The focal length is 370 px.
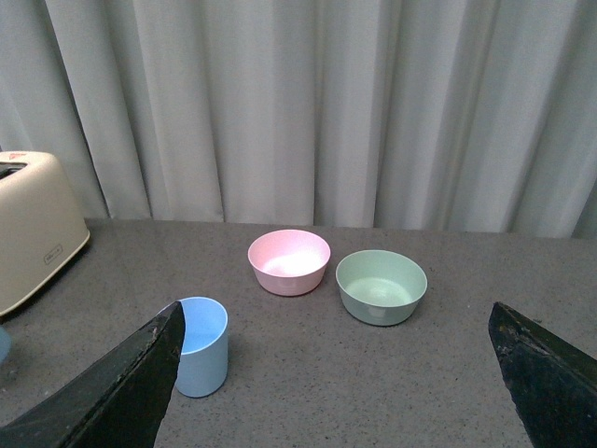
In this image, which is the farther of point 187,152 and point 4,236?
point 187,152

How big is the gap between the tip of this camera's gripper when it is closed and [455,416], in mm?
349

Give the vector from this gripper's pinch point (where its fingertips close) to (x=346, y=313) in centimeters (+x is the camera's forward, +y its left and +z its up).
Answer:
(39.6, -5.6, -9.1)

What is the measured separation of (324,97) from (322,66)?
0.155ft

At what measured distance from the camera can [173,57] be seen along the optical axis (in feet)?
1.779

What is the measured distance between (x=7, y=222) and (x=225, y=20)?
0.403 m

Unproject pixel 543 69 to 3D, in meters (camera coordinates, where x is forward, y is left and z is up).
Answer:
(0.543, -0.361, 0.235)

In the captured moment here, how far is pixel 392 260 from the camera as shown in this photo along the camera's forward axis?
535mm

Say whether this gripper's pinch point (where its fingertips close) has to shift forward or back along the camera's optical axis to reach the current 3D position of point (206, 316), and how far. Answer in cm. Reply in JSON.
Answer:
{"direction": "forward", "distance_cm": 30.9}

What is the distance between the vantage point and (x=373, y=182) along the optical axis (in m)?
0.659

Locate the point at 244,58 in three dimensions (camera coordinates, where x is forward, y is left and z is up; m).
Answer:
(0.556, 0.082, 0.256)

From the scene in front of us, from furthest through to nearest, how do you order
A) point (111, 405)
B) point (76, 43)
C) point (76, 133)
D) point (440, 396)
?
point (76, 133)
point (76, 43)
point (440, 396)
point (111, 405)

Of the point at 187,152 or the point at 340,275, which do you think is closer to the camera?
the point at 340,275

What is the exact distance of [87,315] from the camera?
0.498 meters

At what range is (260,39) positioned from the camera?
1.756 feet

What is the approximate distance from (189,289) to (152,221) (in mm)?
239

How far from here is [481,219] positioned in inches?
27.49

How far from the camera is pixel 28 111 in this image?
0.596 metres

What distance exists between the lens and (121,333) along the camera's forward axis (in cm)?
46.9

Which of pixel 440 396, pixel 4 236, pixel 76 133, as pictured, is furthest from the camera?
pixel 76 133

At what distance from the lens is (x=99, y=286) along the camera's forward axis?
1.812 ft

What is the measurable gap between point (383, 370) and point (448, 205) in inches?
15.97

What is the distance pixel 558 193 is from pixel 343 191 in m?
0.377

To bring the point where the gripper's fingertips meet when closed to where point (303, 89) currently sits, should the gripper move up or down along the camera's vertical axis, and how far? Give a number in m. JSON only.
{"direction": "up", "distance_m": 0.240}

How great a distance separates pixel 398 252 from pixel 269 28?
39.8 centimetres

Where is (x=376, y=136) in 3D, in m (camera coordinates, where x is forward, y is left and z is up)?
(0.610, -0.127, 0.151)
